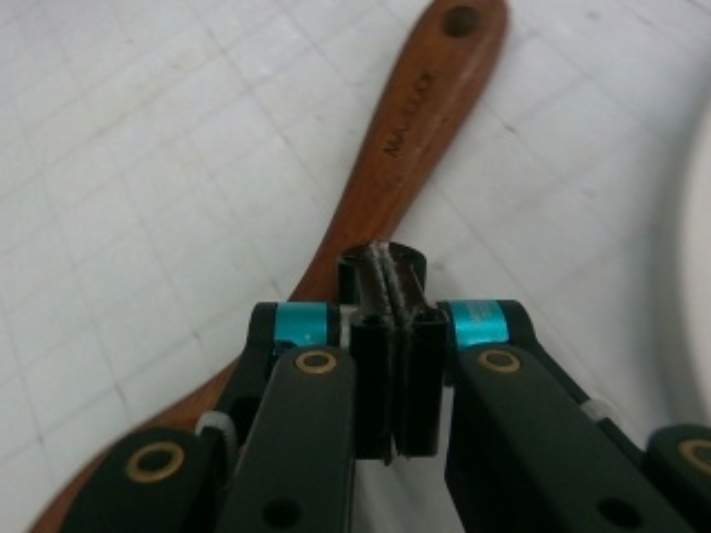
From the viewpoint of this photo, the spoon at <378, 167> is 4.0 inches away.
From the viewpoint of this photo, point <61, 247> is 5.4 inches away.
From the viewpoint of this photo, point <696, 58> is 4.7 inches away.
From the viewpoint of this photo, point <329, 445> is 2.1 inches away.
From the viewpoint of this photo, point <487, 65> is 4.2 inches away.
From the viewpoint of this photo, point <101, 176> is 5.7 inches away.
